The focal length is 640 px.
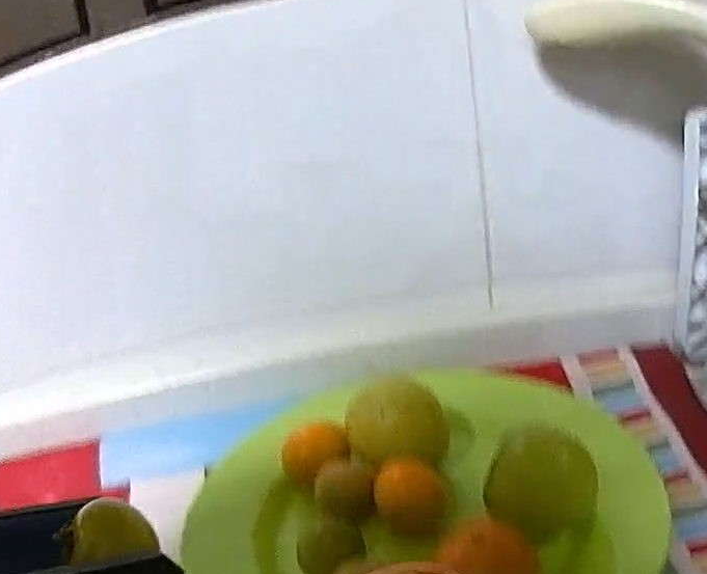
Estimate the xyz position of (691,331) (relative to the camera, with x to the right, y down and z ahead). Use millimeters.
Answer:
(210, 18, 363)

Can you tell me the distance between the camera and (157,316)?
376 millimetres

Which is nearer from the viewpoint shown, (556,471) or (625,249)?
(556,471)

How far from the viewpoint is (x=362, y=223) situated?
369mm

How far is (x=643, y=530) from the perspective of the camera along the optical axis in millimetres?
229

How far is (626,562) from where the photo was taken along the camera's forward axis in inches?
8.53

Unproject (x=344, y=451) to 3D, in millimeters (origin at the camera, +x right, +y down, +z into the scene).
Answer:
(-5, 80, 305)

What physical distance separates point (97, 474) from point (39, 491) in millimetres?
41

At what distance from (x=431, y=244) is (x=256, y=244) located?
0.329 feet

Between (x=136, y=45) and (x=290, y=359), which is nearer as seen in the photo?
(x=136, y=45)

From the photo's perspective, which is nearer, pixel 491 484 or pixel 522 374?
pixel 491 484

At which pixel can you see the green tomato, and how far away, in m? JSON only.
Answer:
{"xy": [117, 531], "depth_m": 0.141}

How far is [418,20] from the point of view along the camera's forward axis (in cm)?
33.0

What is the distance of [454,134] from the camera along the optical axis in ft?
1.163

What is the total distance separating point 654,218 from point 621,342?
0.277 feet

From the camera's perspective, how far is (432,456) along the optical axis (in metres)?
0.293

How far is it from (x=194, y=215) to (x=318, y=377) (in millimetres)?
121

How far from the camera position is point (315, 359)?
0.375 meters
